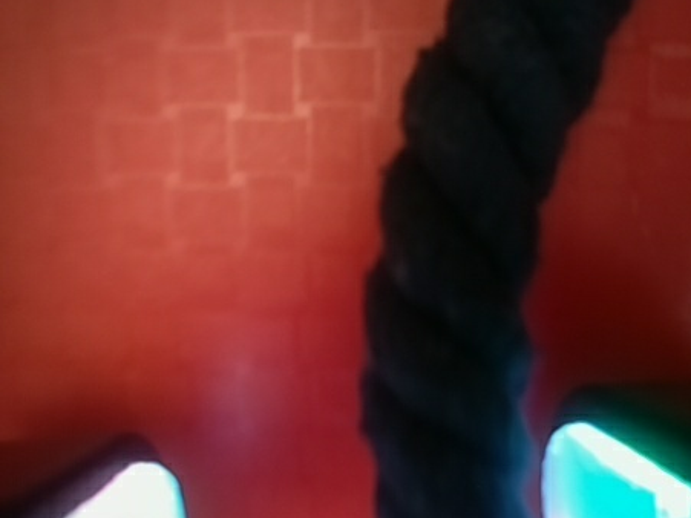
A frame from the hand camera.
What's the distance between point column 334, row 218 and point column 106, row 17?
A) 6.5 centimeters
B) 4.0 centimeters
B

What's the depth to point column 14, row 406?
A) 7.5 centimeters
B) 13.3 centimeters
C) 4.2 centimeters
A

Quick one: depth of point column 106, row 17?
A) 63.4 centimeters
B) 14.0 centimeters
C) 6.6 centimeters
D) 29.8 centimeters
C

Say how far point column 653, row 187 is from point column 564, row 302. I need it in centimetres.
1.9 centimeters.

Give the depth of point column 334, row 218 relative to the camera.
A) 11.3 centimeters
B) 6.7 centimeters
B

Estimate the distance between the camera and point column 564, row 302.
A) 10.6 centimeters
B) 16.8 centimeters
C) 6.7 centimeters
D) 26.6 centimeters
C

how far between point column 287, row 212 and point column 126, row 141
A) 5.0 centimeters
B) 23.1 centimeters
C) 10.8 centimeters
D) 2.3 centimeters
D

what depth is point column 653, row 187 at
A) 9.2 centimeters
B) 13.1 centimeters
C) 6.4 centimeters
C

